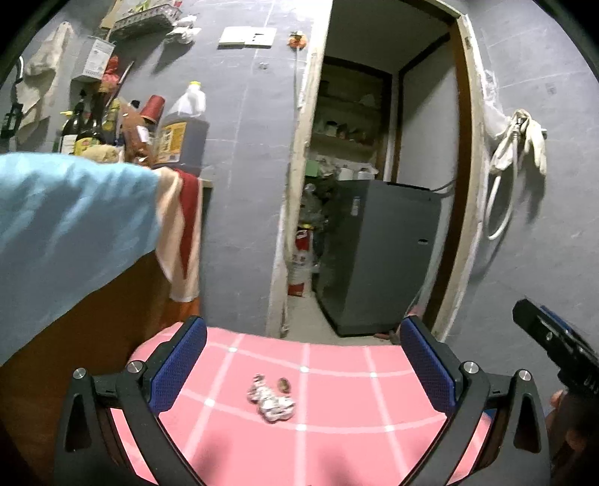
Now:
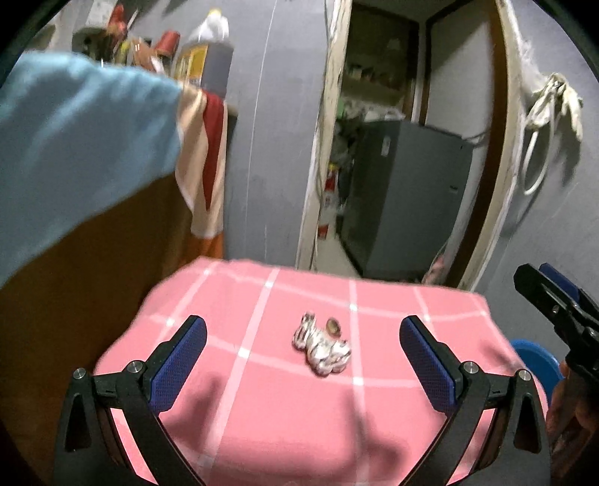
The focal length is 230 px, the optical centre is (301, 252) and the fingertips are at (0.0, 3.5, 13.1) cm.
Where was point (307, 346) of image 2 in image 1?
[258, 400]
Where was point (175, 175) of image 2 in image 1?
[155, 252]
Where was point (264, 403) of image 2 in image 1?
[224, 439]
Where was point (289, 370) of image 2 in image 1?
[244, 416]
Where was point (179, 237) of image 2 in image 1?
[160, 303]
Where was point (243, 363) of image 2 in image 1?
[209, 409]
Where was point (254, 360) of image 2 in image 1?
[217, 408]
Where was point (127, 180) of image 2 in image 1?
[117, 263]
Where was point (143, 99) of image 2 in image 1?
[128, 195]
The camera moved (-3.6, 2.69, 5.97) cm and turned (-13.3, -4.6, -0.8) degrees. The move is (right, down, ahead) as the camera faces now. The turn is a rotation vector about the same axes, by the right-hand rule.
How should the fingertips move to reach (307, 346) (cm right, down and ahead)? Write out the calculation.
Match in image 1: (258, 400)
Lens distortion: too large to triangulate
Estimated depth ≈ 18.7 cm
Right of the camera ≈ 0.6 cm
Down from the camera ≈ 8.2 cm
Offset = (right, down, depth) − fingertips = (0.6, 8.2, 18.7) − (0.0, 3.5, 13.1) = (0.6, 4.7, 5.6) cm
Between the fingers? no
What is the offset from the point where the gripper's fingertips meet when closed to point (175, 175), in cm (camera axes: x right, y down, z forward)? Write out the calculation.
Match in image 1: (155, 252)
Lens distortion: too large to triangulate
Estimated depth ≈ 26.3 cm
Right of the camera ≈ -16.9 cm
Down from the camera ≈ -10.3 cm
Offset = (right, down, depth) − fingertips = (-16.9, -10.3, 26.3) − (0.0, 3.5, 13.1) = (-16.9, -13.8, 13.2) cm
Between the fingers? no
